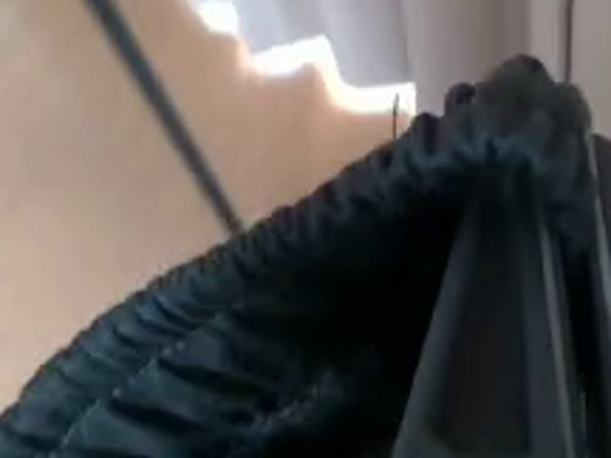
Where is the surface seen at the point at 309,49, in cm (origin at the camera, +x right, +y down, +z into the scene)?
(1.3, -28.4, 147.4)

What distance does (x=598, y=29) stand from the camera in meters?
1.00

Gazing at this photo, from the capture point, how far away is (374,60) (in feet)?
4.49

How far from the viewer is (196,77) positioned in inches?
65.57

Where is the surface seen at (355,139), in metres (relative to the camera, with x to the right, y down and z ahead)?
(0.087, -0.147, 1.521)

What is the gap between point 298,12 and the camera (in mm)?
1396

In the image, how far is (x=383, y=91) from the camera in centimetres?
142.8

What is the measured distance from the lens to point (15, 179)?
5.408 ft

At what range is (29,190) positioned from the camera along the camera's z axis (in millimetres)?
1633

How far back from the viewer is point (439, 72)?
1.27m

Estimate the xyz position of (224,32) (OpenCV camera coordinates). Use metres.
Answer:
(-0.130, -0.342, 1.646)

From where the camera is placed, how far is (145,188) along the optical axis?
1.59m
